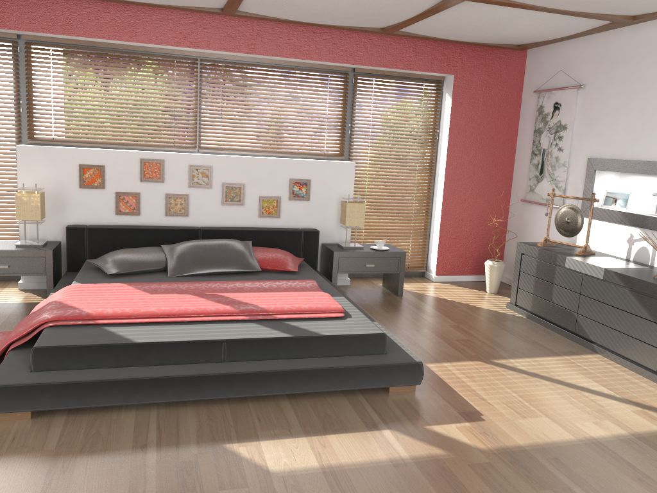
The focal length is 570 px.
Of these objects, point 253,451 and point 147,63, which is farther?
point 147,63

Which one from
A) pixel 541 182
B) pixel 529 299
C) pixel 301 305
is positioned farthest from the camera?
pixel 541 182

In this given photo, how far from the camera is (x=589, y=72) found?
16.2 feet

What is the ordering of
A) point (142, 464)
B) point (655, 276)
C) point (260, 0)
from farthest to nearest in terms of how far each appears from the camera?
point (260, 0) → point (655, 276) → point (142, 464)

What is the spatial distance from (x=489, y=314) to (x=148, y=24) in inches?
150

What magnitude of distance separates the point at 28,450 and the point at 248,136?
3.60 meters

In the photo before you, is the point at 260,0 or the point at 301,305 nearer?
the point at 301,305

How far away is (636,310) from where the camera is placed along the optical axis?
375 centimetres

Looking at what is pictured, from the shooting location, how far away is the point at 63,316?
3.10 m

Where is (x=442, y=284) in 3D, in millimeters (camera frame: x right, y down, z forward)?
(1176, 394, 5875)

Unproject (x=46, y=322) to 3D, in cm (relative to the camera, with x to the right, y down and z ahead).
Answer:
(-153, 41, 308)

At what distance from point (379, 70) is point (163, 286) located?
3.09m

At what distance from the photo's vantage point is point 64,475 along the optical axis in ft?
7.40

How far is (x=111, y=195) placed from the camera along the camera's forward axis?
4.87 m

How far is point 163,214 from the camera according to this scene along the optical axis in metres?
5.02

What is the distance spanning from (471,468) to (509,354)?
1600 millimetres

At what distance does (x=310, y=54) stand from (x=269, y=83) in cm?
46

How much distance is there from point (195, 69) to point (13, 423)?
11.4ft

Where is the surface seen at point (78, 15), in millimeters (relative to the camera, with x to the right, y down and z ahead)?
(-2037, -1880, 4637)

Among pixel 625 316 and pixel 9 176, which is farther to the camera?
pixel 9 176

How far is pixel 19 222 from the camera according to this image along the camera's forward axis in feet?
15.5

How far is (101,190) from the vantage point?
4838 millimetres

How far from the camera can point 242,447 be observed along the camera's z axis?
254 cm
